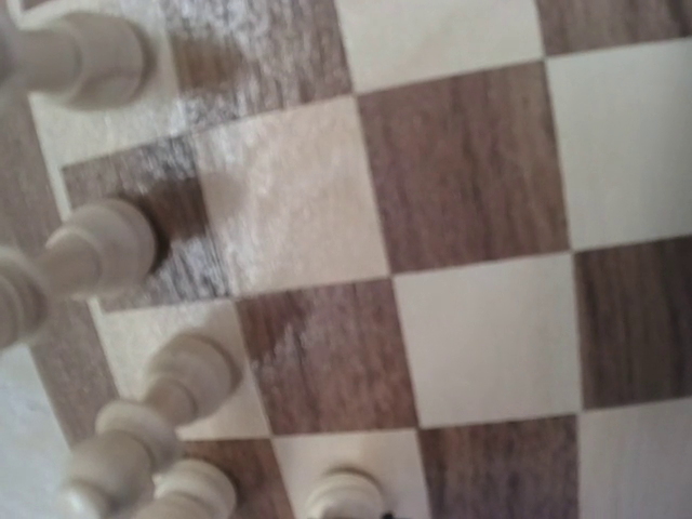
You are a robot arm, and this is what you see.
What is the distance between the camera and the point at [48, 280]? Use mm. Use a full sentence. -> In this image, the depth of the point at [48, 280] is roughly 74 millimetres.
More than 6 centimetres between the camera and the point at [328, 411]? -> Yes
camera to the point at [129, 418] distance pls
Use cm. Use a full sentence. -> In this image, the depth of the point at [129, 418] is roughly 8.1 centimetres.
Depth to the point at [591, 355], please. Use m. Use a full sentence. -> The point at [591, 355] sits 0.090 metres from the camera.
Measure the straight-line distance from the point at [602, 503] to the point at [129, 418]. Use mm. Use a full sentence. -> The actual distance between the point at [602, 503] and the point at [129, 418] is close to 90 millimetres.
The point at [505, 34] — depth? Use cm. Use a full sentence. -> Looking through the camera, the point at [505, 34] is about 7.8 centimetres away.
